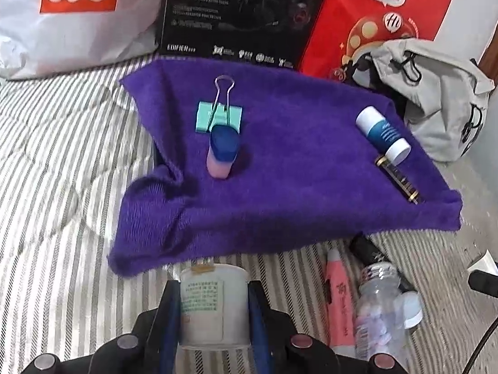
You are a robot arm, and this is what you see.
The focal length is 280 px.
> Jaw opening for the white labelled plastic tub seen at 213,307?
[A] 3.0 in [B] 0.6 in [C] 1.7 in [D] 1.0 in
D
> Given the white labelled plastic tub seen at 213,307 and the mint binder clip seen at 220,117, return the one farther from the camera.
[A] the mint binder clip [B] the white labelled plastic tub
A
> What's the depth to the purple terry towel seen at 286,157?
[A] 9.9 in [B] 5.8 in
A
